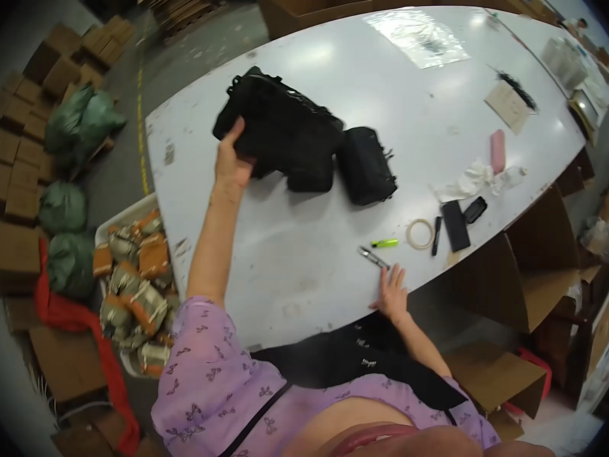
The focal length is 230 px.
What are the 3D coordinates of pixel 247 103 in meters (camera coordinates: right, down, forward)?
(-0.089, -0.193, 0.319)

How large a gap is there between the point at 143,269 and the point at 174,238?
8.96 inches

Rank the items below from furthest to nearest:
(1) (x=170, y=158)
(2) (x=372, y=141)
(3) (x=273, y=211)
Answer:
1. (1) (x=170, y=158)
2. (3) (x=273, y=211)
3. (2) (x=372, y=141)

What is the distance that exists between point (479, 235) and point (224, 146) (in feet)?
2.627

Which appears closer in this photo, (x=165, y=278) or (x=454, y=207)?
(x=454, y=207)

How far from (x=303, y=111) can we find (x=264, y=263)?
510 mm

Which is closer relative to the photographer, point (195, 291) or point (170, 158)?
point (195, 291)

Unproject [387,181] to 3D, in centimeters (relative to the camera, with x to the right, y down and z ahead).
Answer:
(23.5, -13.3, 62.5)

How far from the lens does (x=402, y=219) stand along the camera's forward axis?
68.4 centimetres

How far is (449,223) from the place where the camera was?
2.128 feet

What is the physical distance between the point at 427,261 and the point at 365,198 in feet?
0.924

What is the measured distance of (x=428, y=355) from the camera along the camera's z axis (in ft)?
1.276

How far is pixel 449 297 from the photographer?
112.8cm

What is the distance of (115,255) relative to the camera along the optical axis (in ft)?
2.755

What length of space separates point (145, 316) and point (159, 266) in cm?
21.9

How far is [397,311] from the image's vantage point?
1.823ft

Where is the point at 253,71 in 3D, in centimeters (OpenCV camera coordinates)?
(-8.2, -24.9, 30.6)

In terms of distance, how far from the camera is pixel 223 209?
366 millimetres

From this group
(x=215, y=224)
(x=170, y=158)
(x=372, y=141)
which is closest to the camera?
(x=215, y=224)

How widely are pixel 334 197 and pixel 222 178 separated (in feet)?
1.400

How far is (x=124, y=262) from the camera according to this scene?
2.743 ft

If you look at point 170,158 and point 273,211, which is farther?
point 170,158

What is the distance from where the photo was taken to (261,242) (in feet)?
2.423
